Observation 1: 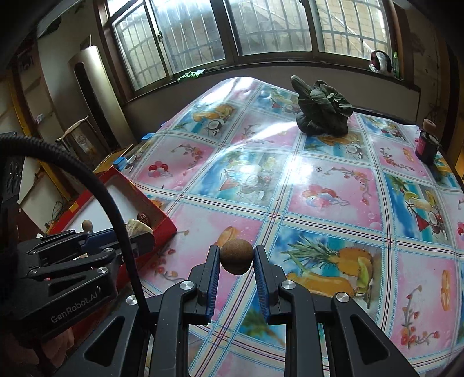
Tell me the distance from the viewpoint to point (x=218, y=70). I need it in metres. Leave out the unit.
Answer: 1.02
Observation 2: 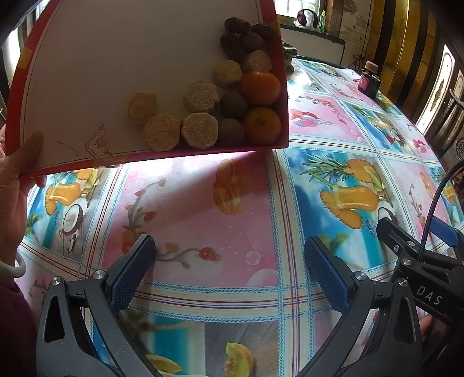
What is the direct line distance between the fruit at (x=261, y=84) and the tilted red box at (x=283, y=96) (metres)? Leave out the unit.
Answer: 0.02
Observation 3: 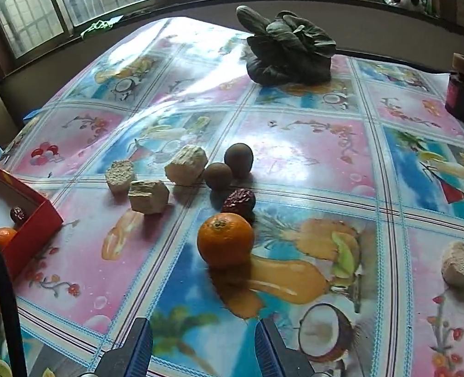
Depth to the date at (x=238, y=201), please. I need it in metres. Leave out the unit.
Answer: 0.19
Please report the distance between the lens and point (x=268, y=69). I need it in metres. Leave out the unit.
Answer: 0.39
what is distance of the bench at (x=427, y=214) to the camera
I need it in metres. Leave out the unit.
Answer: 0.18
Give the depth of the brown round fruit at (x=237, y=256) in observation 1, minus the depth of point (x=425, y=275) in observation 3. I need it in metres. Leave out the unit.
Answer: -0.03
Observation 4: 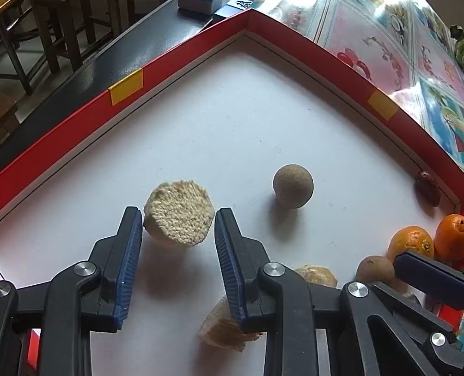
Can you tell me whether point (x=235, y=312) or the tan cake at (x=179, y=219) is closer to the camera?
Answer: point (x=235, y=312)
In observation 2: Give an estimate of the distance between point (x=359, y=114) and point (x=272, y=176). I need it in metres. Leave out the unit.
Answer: 0.23
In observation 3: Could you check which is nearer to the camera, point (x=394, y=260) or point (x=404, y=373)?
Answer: point (x=404, y=373)
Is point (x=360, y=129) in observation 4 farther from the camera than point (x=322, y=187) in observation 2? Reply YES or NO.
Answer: YES
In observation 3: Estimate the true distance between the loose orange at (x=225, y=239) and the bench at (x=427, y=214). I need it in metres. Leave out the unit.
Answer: 0.16
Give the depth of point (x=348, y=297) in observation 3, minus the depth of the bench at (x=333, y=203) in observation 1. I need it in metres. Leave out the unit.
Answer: -0.06
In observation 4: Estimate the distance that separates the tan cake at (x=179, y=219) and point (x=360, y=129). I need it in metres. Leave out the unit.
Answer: 0.16
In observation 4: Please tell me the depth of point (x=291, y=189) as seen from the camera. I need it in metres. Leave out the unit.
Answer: 0.14
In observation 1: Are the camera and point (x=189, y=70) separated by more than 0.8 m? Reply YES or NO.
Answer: YES
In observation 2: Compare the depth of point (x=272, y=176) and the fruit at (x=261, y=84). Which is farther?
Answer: point (x=272, y=176)
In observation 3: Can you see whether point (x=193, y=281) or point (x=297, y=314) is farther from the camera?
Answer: point (x=193, y=281)
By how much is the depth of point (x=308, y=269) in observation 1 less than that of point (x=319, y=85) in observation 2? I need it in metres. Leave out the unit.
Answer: 0.12
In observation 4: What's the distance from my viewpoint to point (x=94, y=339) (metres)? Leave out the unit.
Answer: 0.11
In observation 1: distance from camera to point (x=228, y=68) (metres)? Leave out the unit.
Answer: 0.99
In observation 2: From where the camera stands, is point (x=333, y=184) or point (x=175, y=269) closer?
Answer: point (x=175, y=269)
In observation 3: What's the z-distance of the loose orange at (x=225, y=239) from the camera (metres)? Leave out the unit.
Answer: 0.15
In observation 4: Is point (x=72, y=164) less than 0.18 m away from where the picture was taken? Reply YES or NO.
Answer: YES
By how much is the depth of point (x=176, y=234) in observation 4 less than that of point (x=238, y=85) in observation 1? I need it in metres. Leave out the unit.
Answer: 0.32
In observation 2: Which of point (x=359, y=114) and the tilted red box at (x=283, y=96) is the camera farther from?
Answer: point (x=359, y=114)
